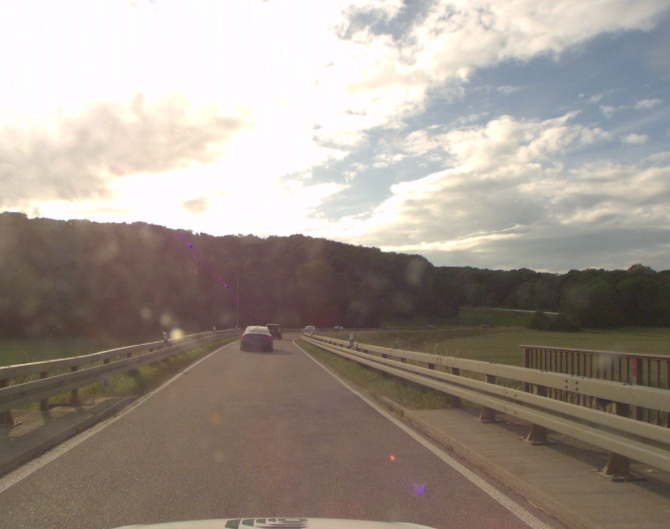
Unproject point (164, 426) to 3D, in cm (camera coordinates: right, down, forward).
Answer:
(-244, 229, 679)

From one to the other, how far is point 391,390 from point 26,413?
6.94 m

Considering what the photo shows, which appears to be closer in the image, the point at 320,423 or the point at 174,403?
the point at 320,423

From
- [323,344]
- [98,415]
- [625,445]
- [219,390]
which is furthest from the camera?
[323,344]

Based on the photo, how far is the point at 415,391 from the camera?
10318 mm

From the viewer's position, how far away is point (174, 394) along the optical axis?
998 cm

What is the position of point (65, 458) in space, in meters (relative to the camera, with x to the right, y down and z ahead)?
(-2.93, 2.09, 4.98)

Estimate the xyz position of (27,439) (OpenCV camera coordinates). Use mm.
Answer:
(-3660, 2046, 5397)

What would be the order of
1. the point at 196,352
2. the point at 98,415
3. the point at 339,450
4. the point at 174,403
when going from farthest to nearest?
the point at 196,352
the point at 174,403
the point at 98,415
the point at 339,450

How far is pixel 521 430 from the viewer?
626 cm

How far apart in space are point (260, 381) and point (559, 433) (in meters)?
7.78

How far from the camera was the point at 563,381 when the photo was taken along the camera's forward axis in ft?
18.3

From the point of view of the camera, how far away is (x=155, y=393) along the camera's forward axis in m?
10.0

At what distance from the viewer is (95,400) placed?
863 cm

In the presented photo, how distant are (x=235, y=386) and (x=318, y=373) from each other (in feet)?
13.0

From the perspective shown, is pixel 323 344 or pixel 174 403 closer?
pixel 174 403

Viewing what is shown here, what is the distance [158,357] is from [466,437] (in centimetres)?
1202

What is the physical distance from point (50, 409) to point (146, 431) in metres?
2.01

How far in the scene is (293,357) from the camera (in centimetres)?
2142

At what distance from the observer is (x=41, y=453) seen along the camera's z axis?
5.13 metres

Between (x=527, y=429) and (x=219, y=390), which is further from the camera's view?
(x=219, y=390)

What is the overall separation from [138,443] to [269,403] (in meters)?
3.51

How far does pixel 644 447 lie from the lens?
3989 millimetres
